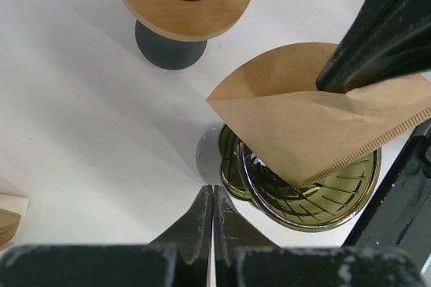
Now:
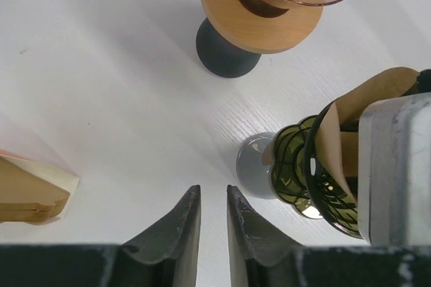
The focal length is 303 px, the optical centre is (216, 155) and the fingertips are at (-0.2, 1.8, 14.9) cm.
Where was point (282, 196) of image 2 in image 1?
[236, 193]
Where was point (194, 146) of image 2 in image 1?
[149, 147]
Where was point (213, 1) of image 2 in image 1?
out of view
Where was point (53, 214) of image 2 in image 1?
[1, 242]
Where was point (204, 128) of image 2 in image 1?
[157, 127]
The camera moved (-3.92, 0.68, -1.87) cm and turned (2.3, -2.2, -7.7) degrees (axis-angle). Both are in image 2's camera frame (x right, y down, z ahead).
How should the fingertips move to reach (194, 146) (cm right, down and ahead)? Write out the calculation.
In image 1: (149, 147)
Lens distortion: small
Without the rotation = (149, 147) rotated by (-2.3, 2.2, 7.7) degrees = (162, 151)
Shift in x = 162 - 194 = -32 px
Pixels from centre = 162 - 216 = -54 px
Depth = (focal length * move right - pixels from centre * move ahead) / shift = (303 * (-3.92) - (-54) * (-1.87)) / (-32) = (-1187.76 - 100.98) / (-32) = -1288.74 / (-32) = 40.3 cm
Right of the camera = (x - centre x) * depth / focal length = (194 - 216) * 40.3 / 303 = -2.9 cm
Down from the camera = (y - centre y) * depth / focal length = (146 - 155) * 40.3 / 303 = -1.2 cm
From the fingertips = (right, down, depth) - fingertips = (-2.9, -1.2, 40.3) - (-0.2, 1.8, 14.9) = (-2.7, -3.0, 25.4) cm
Between the fingers? no
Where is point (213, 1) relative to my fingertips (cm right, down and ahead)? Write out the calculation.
In image 1: out of view, so can't triangulate
Depth by eye: about 26.8 cm
Right of the camera = (x - centre x) * depth / focal length = (213 - 216) * 26.8 / 303 = -0.3 cm
Down from the camera = (y - centre y) * depth / focal length = (1 - 155) * 26.8 / 303 = -13.6 cm
From the fingertips = (right, down, depth) - fingertips = (-0.3, -13.6, 26.8) - (-0.2, 1.8, 14.9) = (-0.1, -15.4, 11.9) cm
Between the fingers? no
